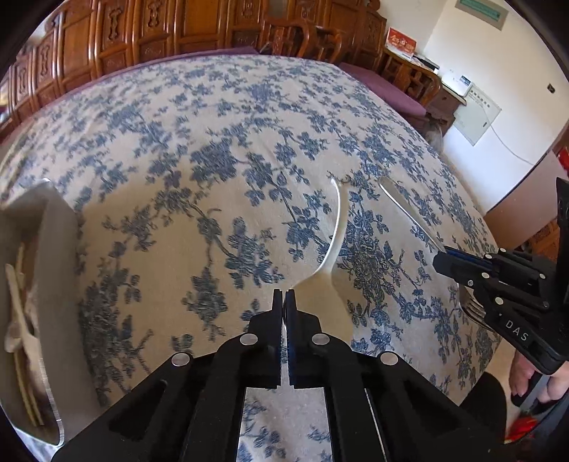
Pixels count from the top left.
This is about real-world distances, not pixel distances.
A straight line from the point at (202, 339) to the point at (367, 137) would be 333mm long.
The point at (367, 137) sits 293mm from the camera.
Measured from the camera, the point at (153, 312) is 129mm away.
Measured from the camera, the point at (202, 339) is 130mm away.
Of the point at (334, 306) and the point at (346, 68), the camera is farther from the point at (346, 68).
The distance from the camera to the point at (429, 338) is 158mm.
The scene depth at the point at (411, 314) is 167mm.
